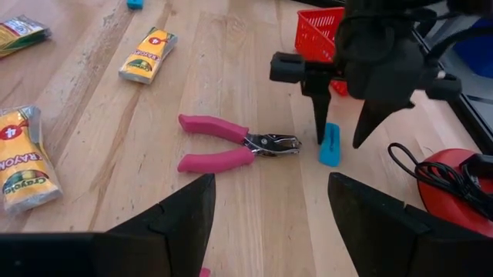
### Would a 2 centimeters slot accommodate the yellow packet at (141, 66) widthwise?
No.

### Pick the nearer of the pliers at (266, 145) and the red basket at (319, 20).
The pliers.

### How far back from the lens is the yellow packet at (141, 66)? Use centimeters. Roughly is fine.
Approximately 29 centimeters.

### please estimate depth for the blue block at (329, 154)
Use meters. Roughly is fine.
Approximately 0.29 meters.

